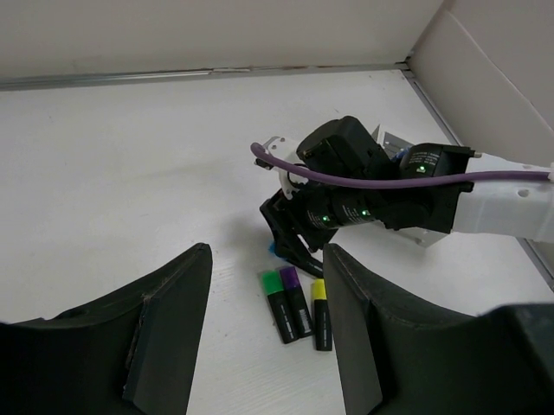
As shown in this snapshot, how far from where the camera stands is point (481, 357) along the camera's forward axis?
0.04 meters

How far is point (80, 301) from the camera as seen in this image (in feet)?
1.42

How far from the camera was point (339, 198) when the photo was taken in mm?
383

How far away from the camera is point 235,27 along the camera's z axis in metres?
0.64

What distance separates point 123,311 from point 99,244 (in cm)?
45.7

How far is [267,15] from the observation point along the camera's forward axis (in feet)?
2.13

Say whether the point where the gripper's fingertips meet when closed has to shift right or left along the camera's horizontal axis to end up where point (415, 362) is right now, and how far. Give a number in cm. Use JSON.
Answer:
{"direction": "right", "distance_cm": 2.7}

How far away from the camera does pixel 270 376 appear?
0.46 m

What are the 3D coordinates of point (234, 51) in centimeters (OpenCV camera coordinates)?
(-9.3, -33.0, 69.1)

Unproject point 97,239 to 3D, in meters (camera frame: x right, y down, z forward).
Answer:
(-0.258, 0.038, 0.477)

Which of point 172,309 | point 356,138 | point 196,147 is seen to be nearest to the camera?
point 172,309

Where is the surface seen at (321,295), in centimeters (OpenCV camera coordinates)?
(6.4, 12.6, 51.6)

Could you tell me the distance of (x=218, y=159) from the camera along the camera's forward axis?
23.44 inches

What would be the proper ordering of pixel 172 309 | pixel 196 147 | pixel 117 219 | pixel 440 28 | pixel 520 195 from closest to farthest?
pixel 172 309, pixel 520 195, pixel 117 219, pixel 196 147, pixel 440 28

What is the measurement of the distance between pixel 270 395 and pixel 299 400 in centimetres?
4.0

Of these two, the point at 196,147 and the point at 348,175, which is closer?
the point at 348,175

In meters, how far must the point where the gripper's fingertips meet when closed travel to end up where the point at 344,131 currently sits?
0.22

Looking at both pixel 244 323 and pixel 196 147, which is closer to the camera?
pixel 244 323

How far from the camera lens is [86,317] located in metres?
0.07

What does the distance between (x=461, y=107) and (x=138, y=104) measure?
29.21 inches

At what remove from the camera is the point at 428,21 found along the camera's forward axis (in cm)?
82.8

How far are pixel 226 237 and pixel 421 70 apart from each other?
72.9 centimetres

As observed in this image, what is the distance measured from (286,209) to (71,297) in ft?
0.98

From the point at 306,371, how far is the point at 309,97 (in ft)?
1.78

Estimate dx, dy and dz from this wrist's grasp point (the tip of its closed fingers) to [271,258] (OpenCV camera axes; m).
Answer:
(-0.007, 0.057, 0.386)

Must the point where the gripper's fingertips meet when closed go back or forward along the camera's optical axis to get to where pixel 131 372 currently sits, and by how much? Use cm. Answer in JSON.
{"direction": "back", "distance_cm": 7.9}

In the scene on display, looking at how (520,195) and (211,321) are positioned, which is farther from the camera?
(211,321)
